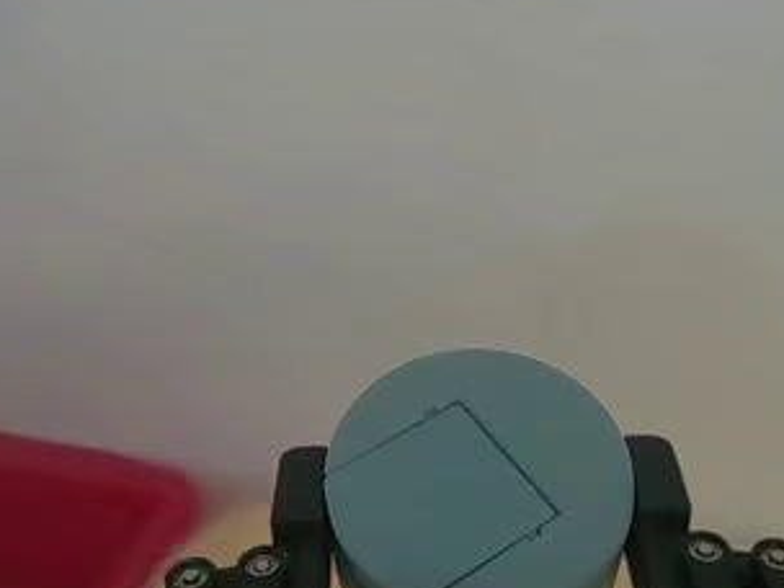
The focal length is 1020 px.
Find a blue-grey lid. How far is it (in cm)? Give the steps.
Location: (475, 504)
Opposite edges: (328, 510), (633, 510)
Apparent span = 633 - 328 = 305 px
Real span ≈ 4.7 cm
Distance from the camera = focal length * real span / apparent span = 1020 * 4.7 / 305 = 15.7 cm
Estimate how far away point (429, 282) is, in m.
0.318
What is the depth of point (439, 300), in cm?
32.1
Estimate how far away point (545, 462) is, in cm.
15.9
